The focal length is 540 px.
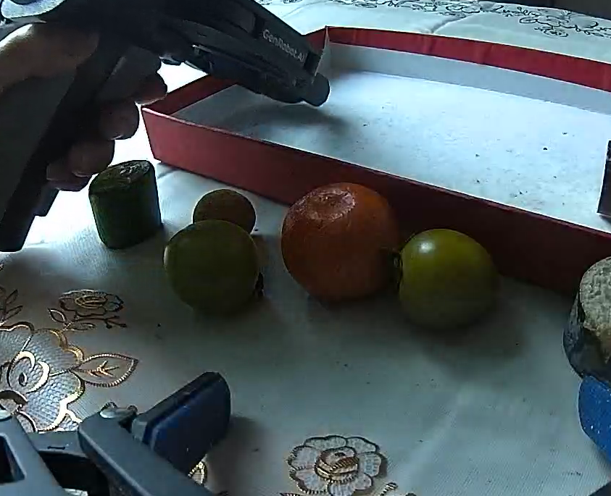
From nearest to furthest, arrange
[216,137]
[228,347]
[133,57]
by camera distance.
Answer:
[228,347] → [133,57] → [216,137]

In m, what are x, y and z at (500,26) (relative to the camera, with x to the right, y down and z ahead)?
(0.194, -0.233, 0.503)

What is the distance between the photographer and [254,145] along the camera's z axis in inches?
9.56

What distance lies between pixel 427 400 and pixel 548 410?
3.7cm

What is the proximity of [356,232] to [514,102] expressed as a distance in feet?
0.671

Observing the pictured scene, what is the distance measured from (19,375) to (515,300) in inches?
7.35

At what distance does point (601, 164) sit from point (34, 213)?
282 mm

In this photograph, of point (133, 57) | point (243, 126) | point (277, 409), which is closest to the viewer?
point (277, 409)

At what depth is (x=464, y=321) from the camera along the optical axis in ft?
0.558

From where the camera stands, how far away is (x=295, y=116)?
0.343 meters

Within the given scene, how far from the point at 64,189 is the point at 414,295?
0.509 feet

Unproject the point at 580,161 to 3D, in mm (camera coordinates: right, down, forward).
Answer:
(145, -47, 260)

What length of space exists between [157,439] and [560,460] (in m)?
0.106

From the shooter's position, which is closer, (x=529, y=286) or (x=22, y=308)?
(x=529, y=286)

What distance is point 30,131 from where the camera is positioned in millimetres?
195

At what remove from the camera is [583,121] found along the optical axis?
29.5 centimetres

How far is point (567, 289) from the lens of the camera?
17.7 cm

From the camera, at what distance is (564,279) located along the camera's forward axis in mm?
174

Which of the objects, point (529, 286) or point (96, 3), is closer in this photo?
point (96, 3)

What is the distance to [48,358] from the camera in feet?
0.613

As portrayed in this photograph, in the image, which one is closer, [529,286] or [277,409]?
[277,409]

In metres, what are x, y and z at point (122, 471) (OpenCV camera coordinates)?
(-0.029, 0.033, 0.074)

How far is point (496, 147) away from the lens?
0.921 ft
